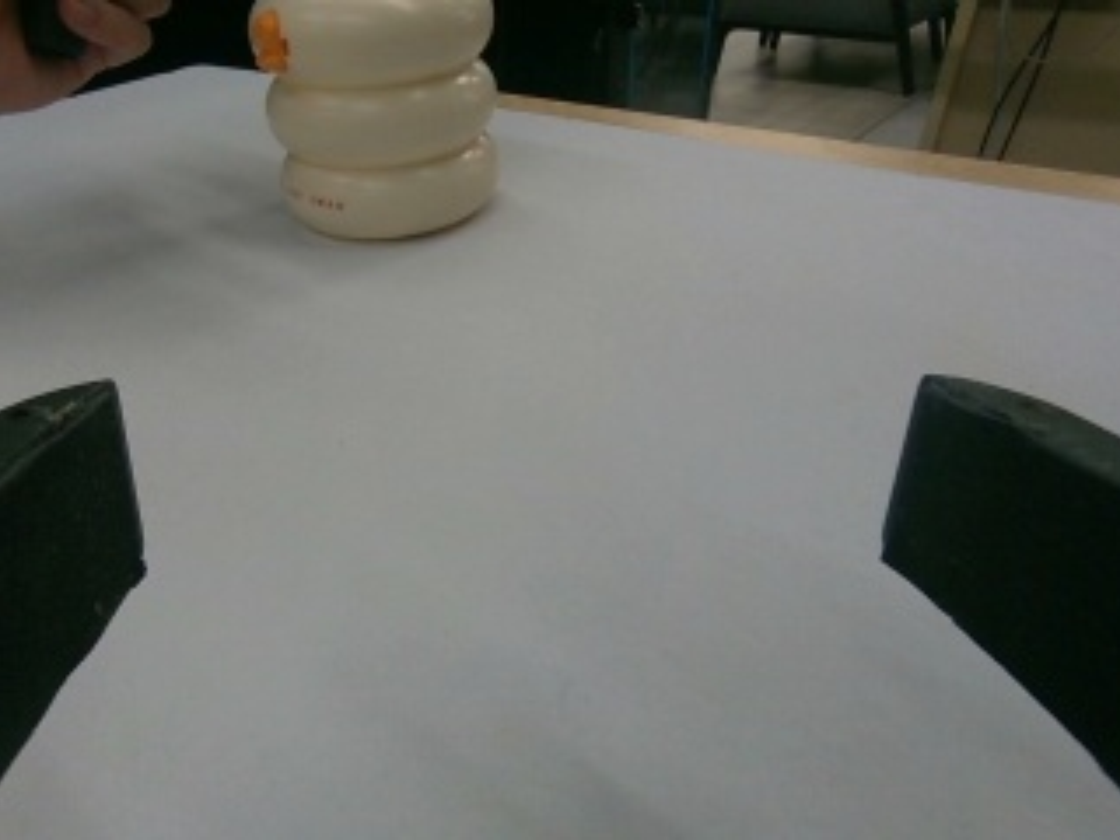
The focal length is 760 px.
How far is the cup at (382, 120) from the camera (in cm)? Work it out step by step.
Actual size ~ 9.2 cm
Edge pixels: (271, 120), (488, 120)
Size in the image = 488 - 271 = 217 px
Depth = focal length * actual size / size in the image = 760 * 9.2 / 217 = 32.2 cm
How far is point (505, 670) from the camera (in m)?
0.158
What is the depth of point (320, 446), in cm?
22.4
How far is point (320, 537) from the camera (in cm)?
19.4
